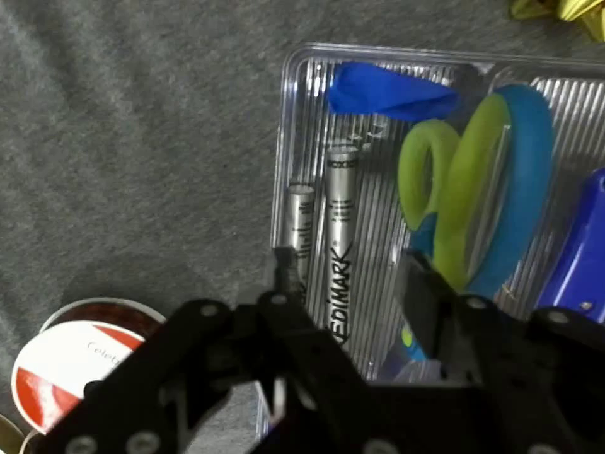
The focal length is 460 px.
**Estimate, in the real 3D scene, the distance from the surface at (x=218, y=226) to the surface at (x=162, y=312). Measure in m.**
0.066 metres

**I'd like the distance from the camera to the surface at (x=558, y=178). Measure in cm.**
24.5 centimetres

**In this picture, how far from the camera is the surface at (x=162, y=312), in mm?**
270 millimetres

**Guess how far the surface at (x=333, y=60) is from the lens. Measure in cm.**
21.9 centimetres

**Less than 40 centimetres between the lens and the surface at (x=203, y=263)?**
yes

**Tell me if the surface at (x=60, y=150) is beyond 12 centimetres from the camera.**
yes

